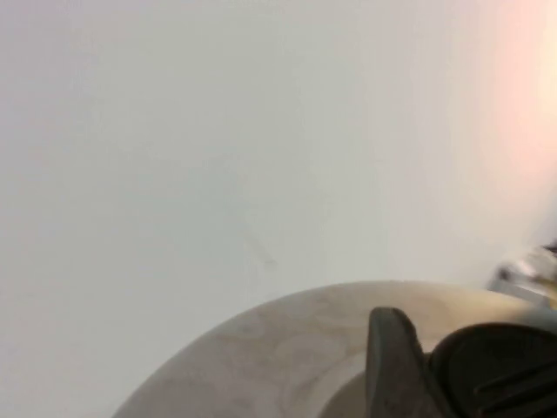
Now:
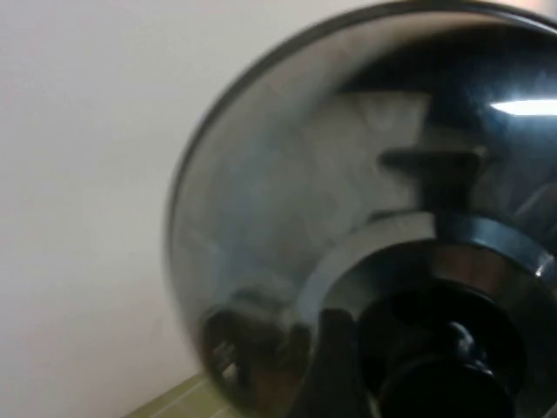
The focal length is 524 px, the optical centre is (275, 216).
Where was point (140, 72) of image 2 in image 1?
[189, 144]
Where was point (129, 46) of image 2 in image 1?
[180, 122]
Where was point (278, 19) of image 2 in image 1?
[316, 95]
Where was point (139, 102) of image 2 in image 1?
[186, 170]
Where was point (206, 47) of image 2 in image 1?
[249, 121]
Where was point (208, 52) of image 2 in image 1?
[250, 126]
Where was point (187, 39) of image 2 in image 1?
[232, 115]
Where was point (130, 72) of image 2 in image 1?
[180, 145]
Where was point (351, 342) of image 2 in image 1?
on the gripper
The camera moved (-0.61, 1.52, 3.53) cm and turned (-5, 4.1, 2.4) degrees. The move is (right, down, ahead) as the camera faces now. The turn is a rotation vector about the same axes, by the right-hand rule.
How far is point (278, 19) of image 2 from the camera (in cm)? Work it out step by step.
Same point in image 1: (316, 95)
Lens distortion: small
Without the rotation = (316, 95) rotated by (5, -4.1, -2.4) degrees = (273, 45)
Disparity in y = 45 - 19 = 26 px
Pixels from centre = 45 - 216 = -171 px
Depth = (focal length * move down - pixels from centre * move ahead) / disparity = (524 * 1.52 - (-171) * 3.53) / 26 = (796.48 - (-603.63)) / 26 = 1400.11 / 26 = 53.9 cm
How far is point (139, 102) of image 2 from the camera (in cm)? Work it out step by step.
Same point in image 1: (186, 170)
Lens distortion: small
Without the rotation = (186, 170) rotated by (5, -4.1, -2.4) degrees = (143, 127)
Disparity in y = 127 - 102 = 25 px
Pixels from centre = 127 - 216 = -89 px
Depth = (focal length * move down - pixels from centre * move ahead) / disparity = (524 * 1.52 - (-89) * 3.53) / 25 = (796.48 - (-314.17)) / 25 = 1110.65 / 25 = 44.4 cm
